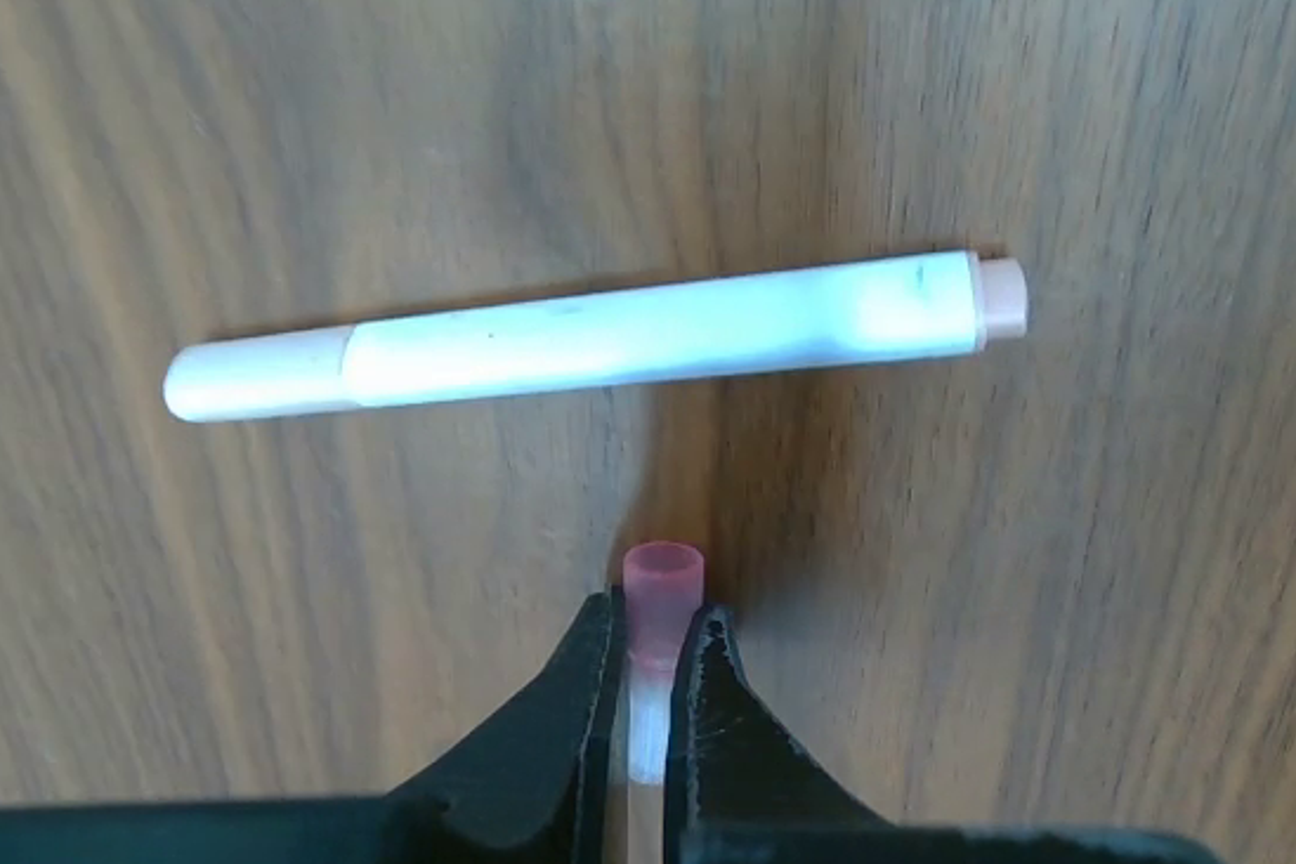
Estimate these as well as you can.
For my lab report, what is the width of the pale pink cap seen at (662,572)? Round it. 0.01 metres.
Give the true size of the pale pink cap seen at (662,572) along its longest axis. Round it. 0.02 metres.
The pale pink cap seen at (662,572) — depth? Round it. 0.14 metres.
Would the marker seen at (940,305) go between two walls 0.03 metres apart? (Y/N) Y.
